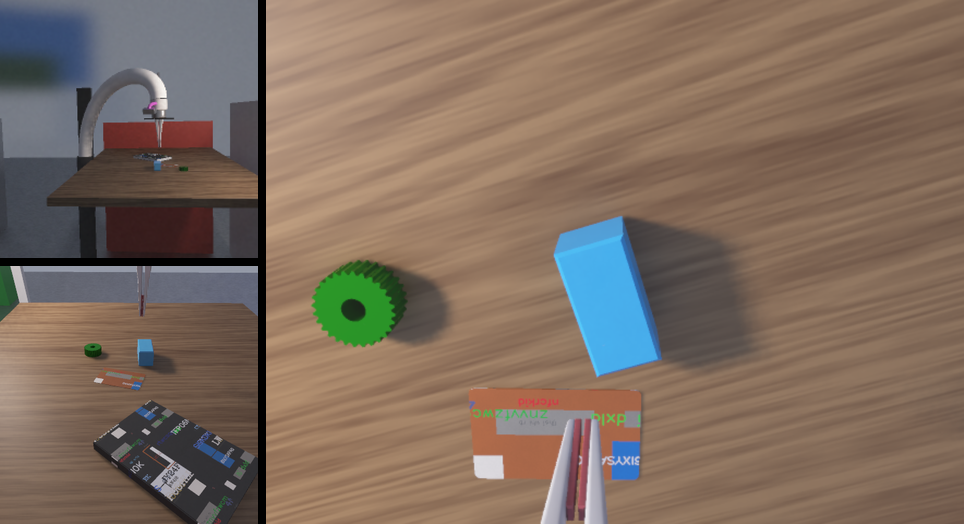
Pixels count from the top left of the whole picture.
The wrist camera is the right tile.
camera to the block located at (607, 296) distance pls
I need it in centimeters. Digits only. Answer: 23
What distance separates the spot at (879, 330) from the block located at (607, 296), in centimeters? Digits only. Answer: 14
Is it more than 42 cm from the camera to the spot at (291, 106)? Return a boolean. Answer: False
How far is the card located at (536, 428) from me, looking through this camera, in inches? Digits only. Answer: 11
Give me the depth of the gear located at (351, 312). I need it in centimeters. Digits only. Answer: 26
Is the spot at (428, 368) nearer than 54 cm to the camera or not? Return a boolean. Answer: True
